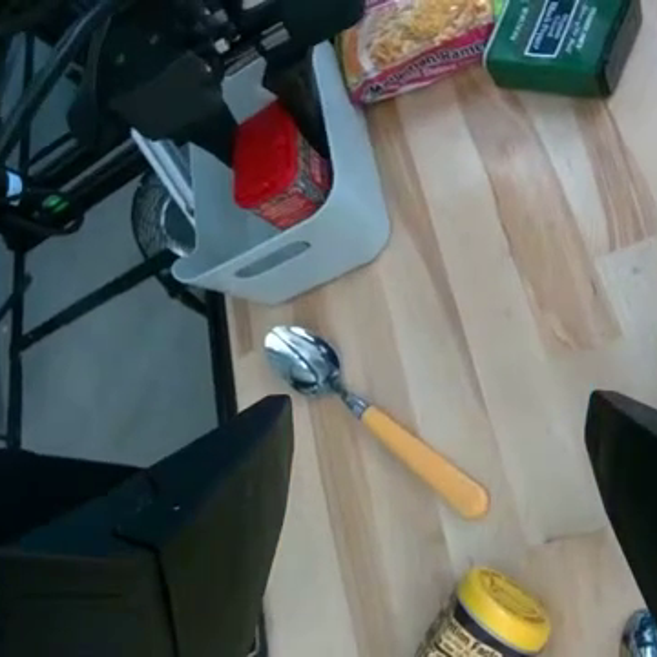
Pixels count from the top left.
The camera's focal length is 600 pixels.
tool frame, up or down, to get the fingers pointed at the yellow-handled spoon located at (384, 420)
down
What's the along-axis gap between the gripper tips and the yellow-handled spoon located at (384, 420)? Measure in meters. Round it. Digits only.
0.23
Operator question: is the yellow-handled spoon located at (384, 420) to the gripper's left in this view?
yep
